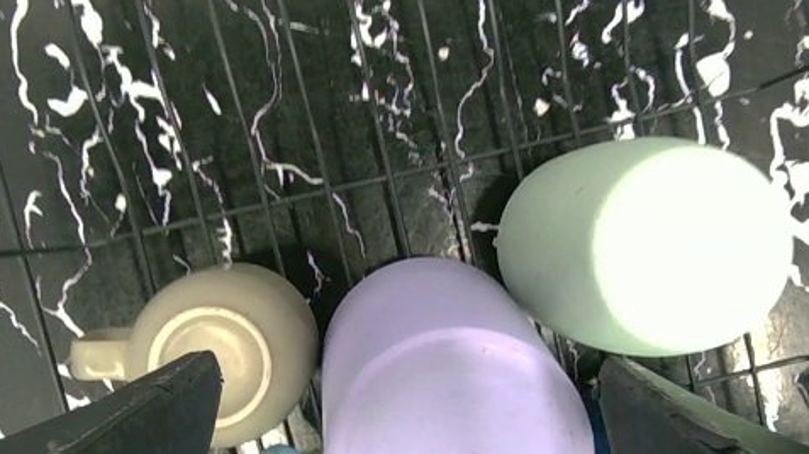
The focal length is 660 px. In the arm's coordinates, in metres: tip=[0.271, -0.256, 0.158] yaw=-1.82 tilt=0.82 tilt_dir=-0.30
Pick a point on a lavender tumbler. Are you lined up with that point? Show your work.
Lavender tumbler: at (451, 422)
Spot straight below the gripper: (411, 371)
Gap right in the image ~ 0.009 m
Gap up in the image ~ -0.011 m
Image right, in the arm's axes = (cos(yaw), sin(yaw)) = (cos(-1.82), sin(-1.82)) = (-0.247, -0.969)
Image up, in the arm's axes = (-sin(yaw), cos(yaw)) = (0.969, -0.247)
Move = gap right * image right + gap up * image up = 0.009 * (-0.247, -0.969) + (-0.011) * (0.969, -0.247) = (-0.013, -0.006) m
Target = tip + move = (0.271, -0.256) + (-0.013, -0.006) = (0.258, -0.262) m
Length of the move = sqrt((-0.013)**2 + (-0.006)**2) = 0.014 m
Lined up (within 0.02 m)? 0.014 < 0.02, so yes
